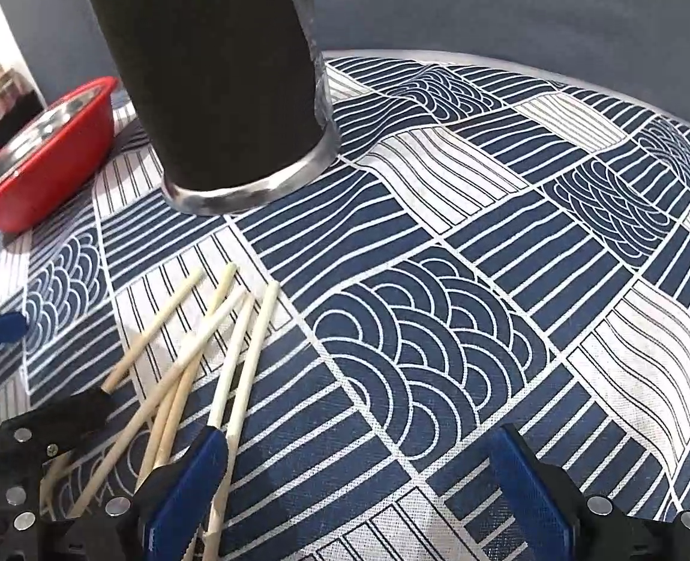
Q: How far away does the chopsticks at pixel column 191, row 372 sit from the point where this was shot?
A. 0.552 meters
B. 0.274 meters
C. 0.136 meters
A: C
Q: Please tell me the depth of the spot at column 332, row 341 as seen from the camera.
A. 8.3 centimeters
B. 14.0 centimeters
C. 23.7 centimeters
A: B
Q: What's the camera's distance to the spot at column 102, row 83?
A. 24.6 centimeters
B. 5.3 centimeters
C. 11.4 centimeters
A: A
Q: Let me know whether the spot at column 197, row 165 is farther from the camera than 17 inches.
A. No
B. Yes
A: A
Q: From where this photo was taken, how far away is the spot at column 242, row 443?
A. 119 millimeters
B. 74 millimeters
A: A
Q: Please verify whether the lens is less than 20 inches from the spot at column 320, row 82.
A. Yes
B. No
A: A
